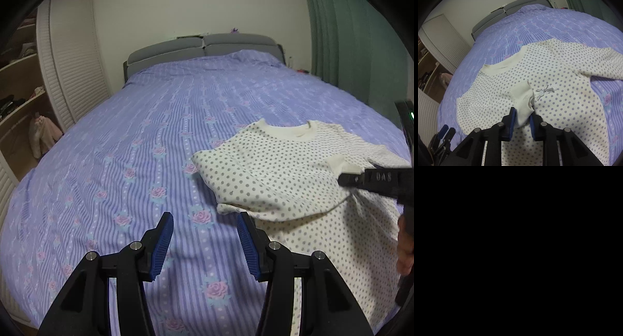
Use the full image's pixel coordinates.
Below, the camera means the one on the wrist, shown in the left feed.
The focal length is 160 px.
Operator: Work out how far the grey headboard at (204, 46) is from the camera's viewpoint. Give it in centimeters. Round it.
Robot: The depth is 136 centimeters.
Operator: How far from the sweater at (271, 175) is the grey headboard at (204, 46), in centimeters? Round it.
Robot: Estimated: 185 centimeters.
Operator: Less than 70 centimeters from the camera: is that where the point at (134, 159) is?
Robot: Yes.
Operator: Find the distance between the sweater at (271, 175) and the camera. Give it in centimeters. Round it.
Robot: 20 centimeters.
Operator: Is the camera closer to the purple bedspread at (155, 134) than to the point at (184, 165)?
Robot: No.
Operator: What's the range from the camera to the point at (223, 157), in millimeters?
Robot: I'd say 187 millimeters.
